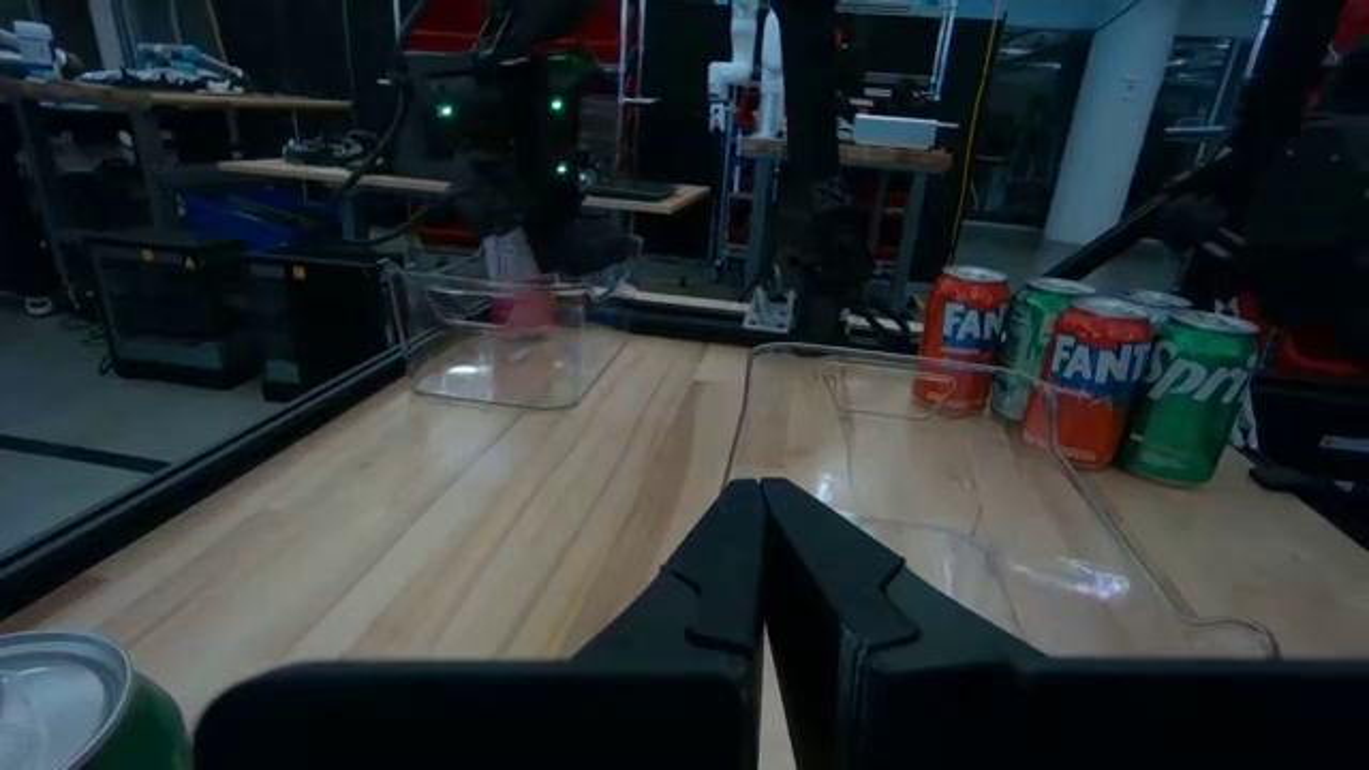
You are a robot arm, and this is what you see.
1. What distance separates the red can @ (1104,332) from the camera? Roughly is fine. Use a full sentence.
The red can @ (1104,332) is at a depth of 0.49 meters.
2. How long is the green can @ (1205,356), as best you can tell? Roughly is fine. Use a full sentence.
The longest visible dimension of the green can @ (1205,356) is 0.12 meters.
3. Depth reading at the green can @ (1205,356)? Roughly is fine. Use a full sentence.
Looking through the camera, the green can @ (1205,356) is about 0.47 meters away.
